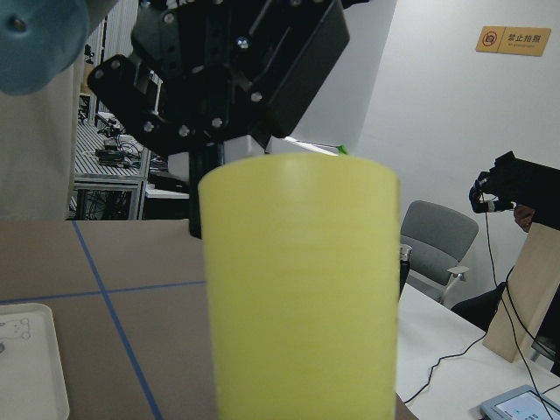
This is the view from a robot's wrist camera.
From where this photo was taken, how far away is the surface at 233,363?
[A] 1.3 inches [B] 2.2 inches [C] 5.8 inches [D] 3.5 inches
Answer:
[C] 5.8 inches
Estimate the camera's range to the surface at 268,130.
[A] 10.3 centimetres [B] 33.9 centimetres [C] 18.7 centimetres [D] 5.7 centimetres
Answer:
[C] 18.7 centimetres
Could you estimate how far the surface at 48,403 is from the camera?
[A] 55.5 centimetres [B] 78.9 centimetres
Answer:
[A] 55.5 centimetres
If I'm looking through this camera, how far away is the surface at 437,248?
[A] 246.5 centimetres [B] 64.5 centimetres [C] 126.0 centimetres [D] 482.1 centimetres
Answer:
[A] 246.5 centimetres
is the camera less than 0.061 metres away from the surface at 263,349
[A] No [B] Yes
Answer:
[A] No
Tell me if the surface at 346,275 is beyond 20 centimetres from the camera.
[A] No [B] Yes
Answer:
[A] No
